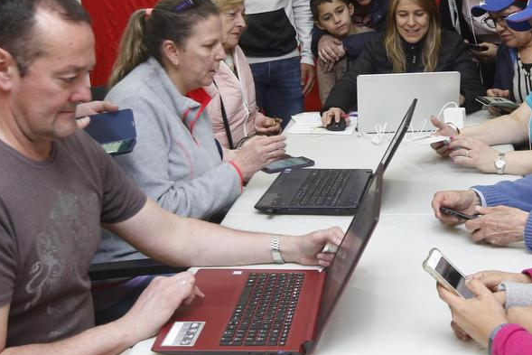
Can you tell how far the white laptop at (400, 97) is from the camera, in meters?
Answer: Approximately 3.108 m.
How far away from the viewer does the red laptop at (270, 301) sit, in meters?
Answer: The camera is 1.906 m from the red laptop at (270, 301).
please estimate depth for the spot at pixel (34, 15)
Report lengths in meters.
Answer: The depth is 1.757 m.
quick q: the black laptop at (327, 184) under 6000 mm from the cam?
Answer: Yes
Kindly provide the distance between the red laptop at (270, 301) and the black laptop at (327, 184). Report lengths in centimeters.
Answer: About 70.4 cm.
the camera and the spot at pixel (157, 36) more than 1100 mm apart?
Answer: Yes
